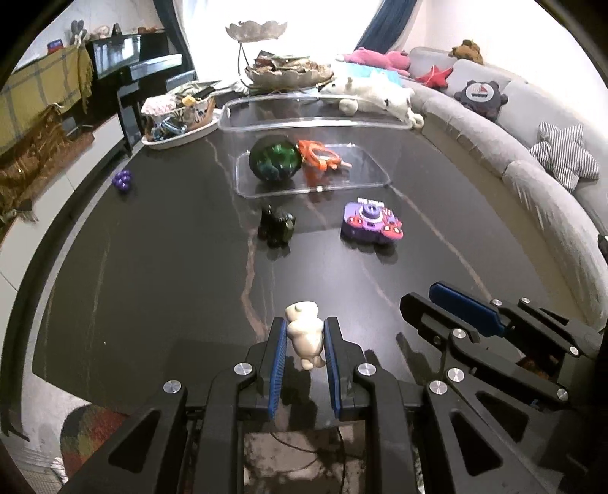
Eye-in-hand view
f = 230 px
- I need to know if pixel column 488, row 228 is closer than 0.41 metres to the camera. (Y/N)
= Y
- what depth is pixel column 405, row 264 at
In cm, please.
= 21.9
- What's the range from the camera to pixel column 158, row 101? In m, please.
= 0.358
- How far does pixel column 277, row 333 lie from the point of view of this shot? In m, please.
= 0.106
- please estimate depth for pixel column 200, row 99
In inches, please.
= 15.7
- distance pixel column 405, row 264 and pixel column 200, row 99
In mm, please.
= 538
